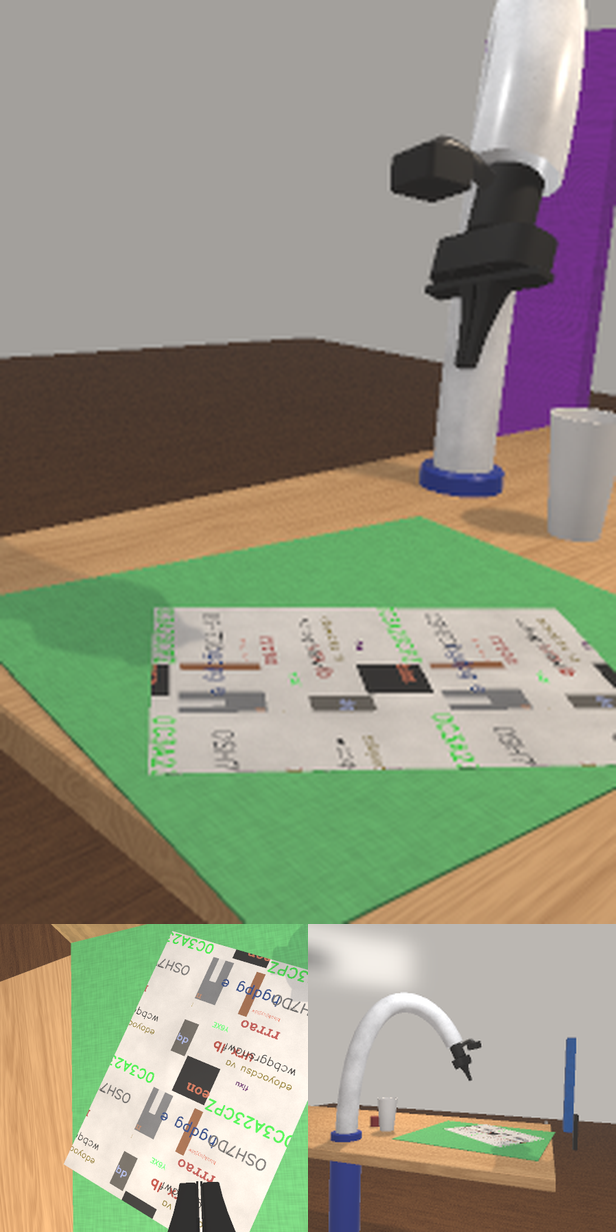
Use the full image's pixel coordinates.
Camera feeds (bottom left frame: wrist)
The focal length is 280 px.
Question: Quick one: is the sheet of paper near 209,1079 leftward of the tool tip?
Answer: no

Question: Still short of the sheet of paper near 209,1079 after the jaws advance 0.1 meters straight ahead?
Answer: yes

